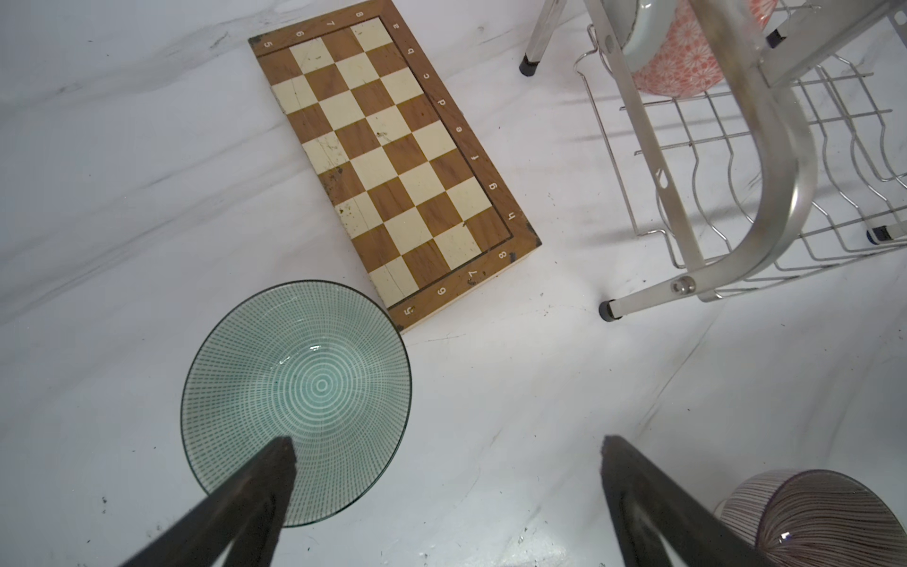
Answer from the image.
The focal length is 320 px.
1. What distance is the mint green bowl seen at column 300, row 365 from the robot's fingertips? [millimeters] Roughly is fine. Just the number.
150
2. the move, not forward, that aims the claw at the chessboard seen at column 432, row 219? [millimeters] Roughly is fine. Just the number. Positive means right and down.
-9, -19
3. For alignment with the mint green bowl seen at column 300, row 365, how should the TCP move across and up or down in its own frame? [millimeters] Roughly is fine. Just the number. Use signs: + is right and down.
-95, 55
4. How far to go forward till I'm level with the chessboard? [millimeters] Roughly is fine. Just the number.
160
